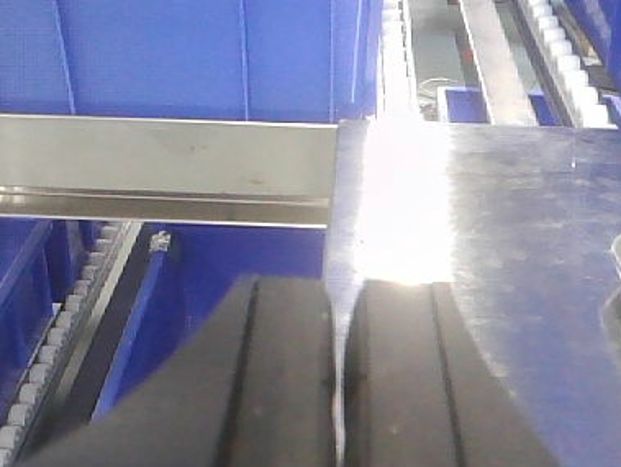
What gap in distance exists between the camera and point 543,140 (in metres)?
0.571

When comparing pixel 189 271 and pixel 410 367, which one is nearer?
pixel 410 367

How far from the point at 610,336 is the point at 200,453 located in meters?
0.333

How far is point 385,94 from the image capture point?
704mm

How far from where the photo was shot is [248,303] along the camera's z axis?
110mm

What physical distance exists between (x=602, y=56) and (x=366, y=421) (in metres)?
0.757

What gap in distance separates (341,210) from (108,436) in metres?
0.399

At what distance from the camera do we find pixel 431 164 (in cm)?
53.1

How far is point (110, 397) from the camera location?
3.119 ft

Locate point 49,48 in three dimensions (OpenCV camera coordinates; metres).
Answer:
(-0.193, -0.137, 0.593)

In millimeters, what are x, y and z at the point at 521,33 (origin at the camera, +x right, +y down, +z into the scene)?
(246, -233, 925)

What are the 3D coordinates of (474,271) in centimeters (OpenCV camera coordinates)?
(8.4, 1.9, 42.1)

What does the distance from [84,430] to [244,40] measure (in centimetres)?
52.5

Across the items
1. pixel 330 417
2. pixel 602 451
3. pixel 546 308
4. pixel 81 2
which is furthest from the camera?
pixel 81 2

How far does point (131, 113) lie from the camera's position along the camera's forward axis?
2.062ft

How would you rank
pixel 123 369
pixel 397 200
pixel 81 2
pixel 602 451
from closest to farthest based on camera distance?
pixel 602 451
pixel 397 200
pixel 81 2
pixel 123 369

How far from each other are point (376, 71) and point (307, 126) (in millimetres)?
70

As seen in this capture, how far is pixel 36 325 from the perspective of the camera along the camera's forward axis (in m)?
1.142

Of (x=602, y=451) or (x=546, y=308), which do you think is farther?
(x=546, y=308)

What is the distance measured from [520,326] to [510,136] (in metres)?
0.227

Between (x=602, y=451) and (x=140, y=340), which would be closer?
(x=602, y=451)

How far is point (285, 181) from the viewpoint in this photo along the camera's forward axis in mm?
638

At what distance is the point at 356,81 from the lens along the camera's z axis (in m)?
0.607
